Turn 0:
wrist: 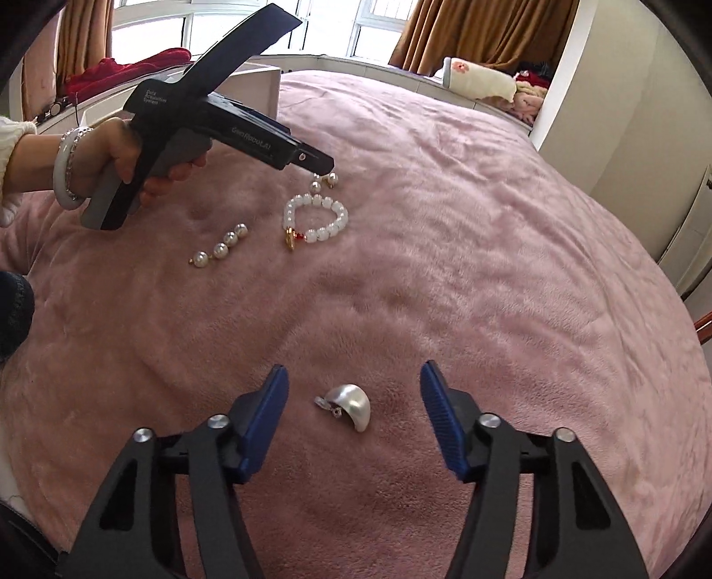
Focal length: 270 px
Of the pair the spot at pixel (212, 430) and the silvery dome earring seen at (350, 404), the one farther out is the silvery dome earring seen at (350, 404).
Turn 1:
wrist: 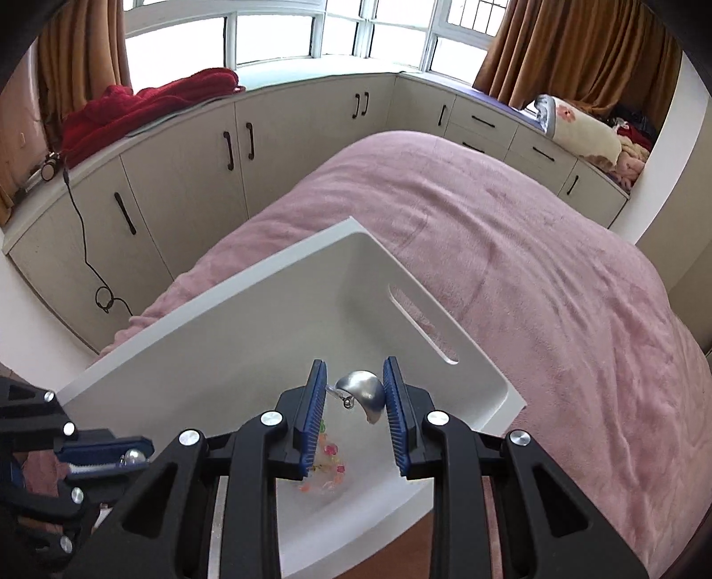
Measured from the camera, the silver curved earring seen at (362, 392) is 10.9 centimetres away.
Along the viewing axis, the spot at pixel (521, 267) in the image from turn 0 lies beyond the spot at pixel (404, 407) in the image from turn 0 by 7.1 centimetres.
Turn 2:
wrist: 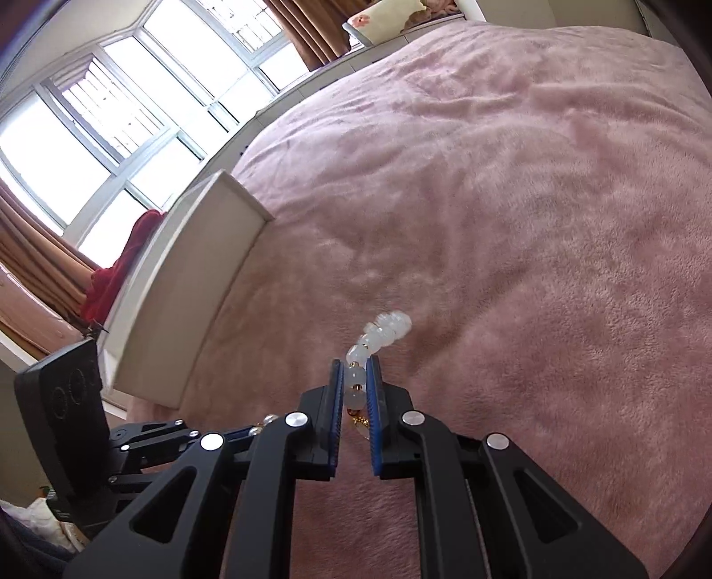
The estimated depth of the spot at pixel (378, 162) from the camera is 26.6 centimetres.
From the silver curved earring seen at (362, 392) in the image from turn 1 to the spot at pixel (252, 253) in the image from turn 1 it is 24.7 centimetres.
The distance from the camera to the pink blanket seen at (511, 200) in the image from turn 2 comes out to 14.9 centimetres.
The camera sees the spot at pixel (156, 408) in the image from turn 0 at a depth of 11.3 centimetres.
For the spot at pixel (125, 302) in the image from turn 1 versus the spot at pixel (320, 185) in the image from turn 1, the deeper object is the spot at pixel (125, 302) in the image from turn 1.
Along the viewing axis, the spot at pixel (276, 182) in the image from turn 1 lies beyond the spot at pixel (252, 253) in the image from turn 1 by 63.1 centimetres.
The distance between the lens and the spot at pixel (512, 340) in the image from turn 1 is 27.1 centimetres.
